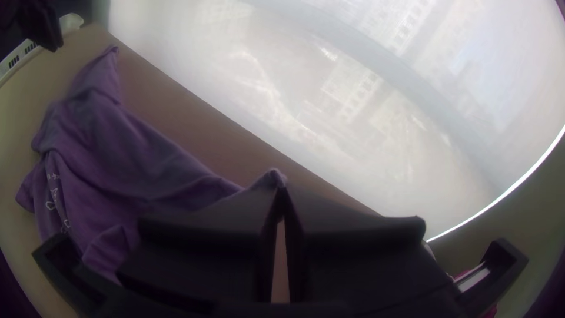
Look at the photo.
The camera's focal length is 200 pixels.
Input: What's the distance to pixel (128, 102) from the camera position?
A) 279 mm B) 142 mm
Output: A
Input: which is deeper pixel (448, 172) or pixel (179, 88)
A) pixel (179, 88) B) pixel (448, 172)
Output: B
Input: How far is pixel (179, 88) to pixel (251, 169)?
A) 215 mm B) 455 mm C) 961 mm
Output: A
Input: Work out which of pixel (160, 92) and pixel (292, 136) is closer to the camera.
A) pixel (160, 92) B) pixel (292, 136)
Output: A
